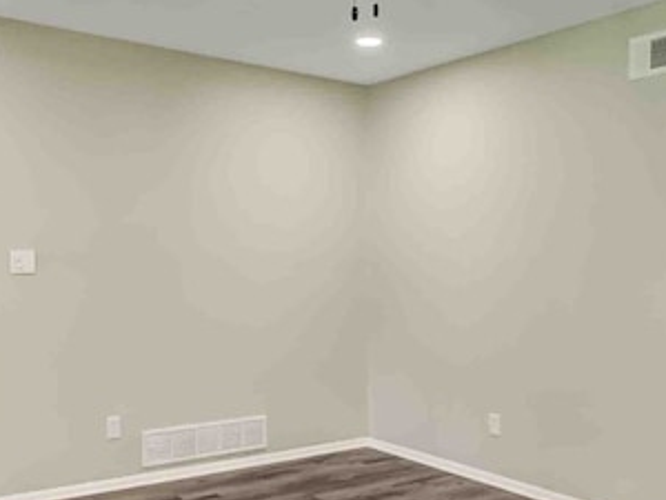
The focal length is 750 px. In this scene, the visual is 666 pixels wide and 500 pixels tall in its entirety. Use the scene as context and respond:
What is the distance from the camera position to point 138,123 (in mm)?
4370

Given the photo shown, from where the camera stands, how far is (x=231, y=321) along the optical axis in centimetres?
471

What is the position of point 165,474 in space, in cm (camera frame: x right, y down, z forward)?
(-98, 132, 442)

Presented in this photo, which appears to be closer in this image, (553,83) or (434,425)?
(553,83)

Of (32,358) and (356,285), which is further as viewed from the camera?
(356,285)

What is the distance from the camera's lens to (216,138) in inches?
184

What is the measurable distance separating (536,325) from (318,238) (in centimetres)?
163

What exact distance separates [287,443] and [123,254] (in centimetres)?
165

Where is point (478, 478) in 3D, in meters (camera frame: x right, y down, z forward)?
(0.86, 1.35, 4.41)

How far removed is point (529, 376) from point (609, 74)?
167 cm

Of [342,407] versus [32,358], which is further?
[342,407]

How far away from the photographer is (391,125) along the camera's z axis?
5.14 metres

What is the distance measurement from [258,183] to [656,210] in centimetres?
240

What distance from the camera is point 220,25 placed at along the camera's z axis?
3.99 metres

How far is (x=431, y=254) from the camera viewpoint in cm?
484

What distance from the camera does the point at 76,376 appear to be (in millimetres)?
4142

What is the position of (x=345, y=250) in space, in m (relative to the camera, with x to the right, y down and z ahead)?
(0.09, 0.00, 5.24)

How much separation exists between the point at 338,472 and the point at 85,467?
1.48 metres

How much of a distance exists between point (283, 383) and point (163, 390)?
83 centimetres

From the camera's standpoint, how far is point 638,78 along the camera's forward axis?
3647 mm

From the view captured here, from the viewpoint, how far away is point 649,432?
357cm
